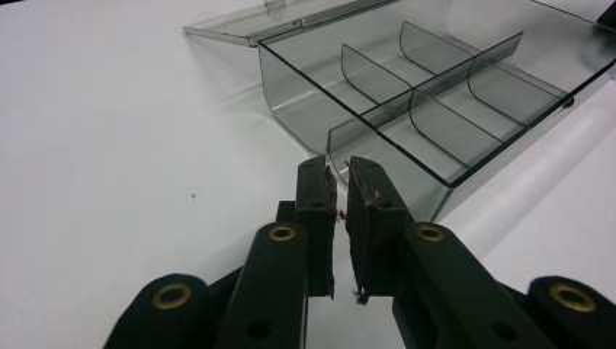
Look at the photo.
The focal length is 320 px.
Question: Depth reading at the surface at (301, 320)? Give it in inches. Just the number.
Answer: 2.0

Question: From where the camera is, is the surface at (179, 18) the more distant one compared to the surface at (16, 211)? Reply YES or NO.
Answer: YES.

Question: Tell me whether the surface at (570, 202) is closer to the camera than the surface at (422, 185). Reply YES or NO.
Answer: NO.

Question: Check whether the surface at (536, 134) lies at a greater depth than the surface at (384, 83). Reply YES or NO.
Answer: NO.

Question: Please give distance of the surface at (301, 320) from the surface at (422, 185). Give it in inches. Just the number.
Answer: 3.2

Question: Give me the direct distance from the surface at (384, 83) to the surface at (179, 18). Give it in inches. Just the number.
Answer: 8.0

